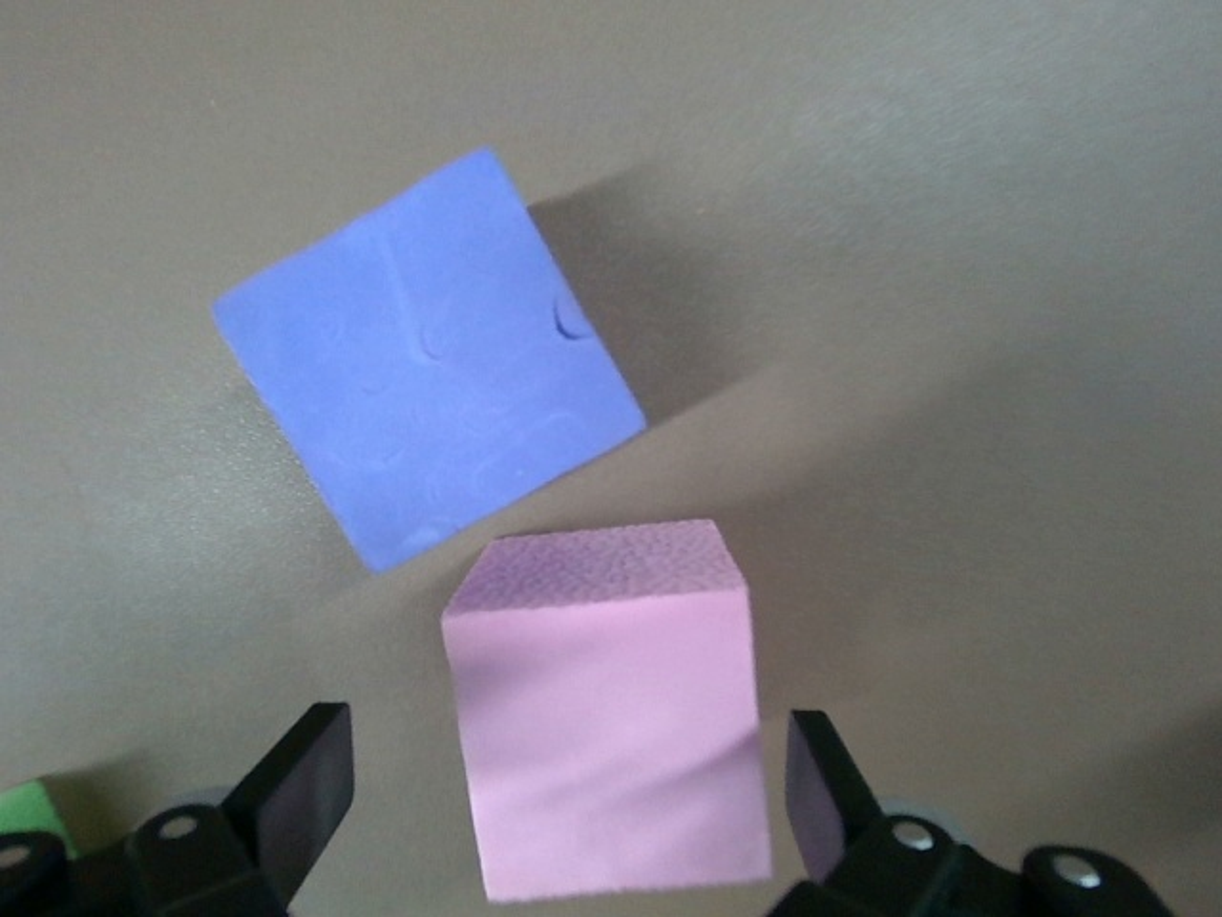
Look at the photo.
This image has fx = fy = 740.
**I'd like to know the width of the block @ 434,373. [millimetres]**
58 millimetres.

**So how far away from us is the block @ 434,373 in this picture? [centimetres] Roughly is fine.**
13 centimetres.

